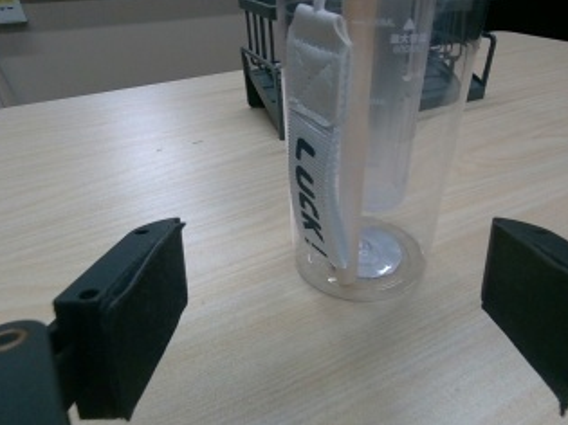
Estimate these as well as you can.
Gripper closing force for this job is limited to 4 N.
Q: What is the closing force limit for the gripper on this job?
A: The closing force limit is 4 N.
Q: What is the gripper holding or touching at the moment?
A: Nothing; the jaws are open.
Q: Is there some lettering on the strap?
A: Yes, there is lettering on the strap.
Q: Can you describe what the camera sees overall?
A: A clear plastic bottle with a strap stands on a light wood-grain table, between two dark gripper jaws. Behind it is a dark rack, and a plain wall is visible in the background.
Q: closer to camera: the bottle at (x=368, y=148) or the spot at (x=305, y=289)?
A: The bottle at (x=368, y=148).
